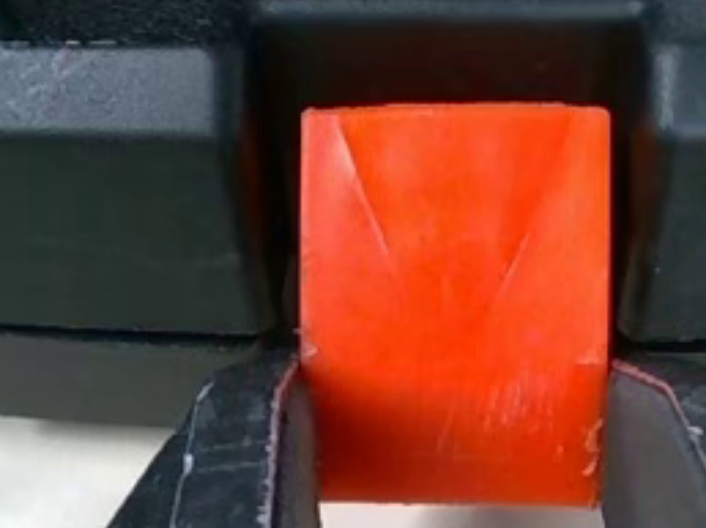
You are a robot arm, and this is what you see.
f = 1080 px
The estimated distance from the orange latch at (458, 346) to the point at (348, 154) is 2.0 centimeters.
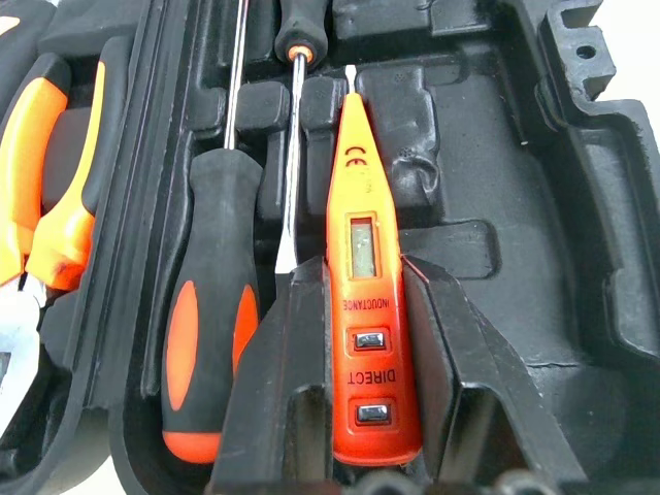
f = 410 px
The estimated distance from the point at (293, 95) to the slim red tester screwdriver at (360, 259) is 7.4 centimeters.
